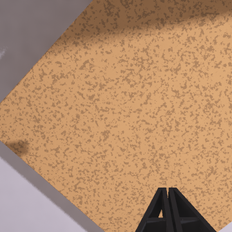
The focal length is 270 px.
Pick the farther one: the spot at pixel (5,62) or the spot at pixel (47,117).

the spot at pixel (5,62)

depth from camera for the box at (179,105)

20 cm

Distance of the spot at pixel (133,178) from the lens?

23 cm

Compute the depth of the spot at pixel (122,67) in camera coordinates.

20 cm

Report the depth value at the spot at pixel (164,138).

21 cm

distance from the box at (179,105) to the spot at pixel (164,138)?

3 cm

